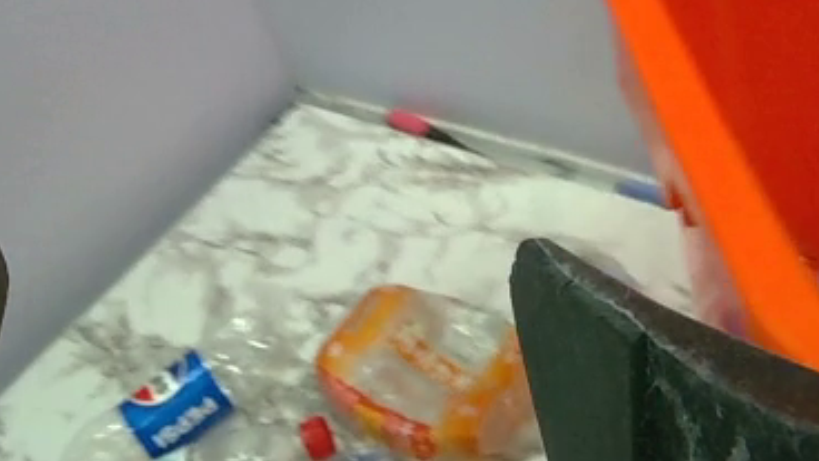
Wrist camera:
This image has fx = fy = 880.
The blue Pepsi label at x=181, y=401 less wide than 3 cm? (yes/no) No
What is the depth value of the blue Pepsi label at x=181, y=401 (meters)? Maybe 0.686 m.
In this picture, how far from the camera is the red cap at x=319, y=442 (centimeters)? I'd say 62.7 cm.
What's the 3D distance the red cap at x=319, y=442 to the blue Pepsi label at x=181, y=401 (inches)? Somewhere around 4.8 in.
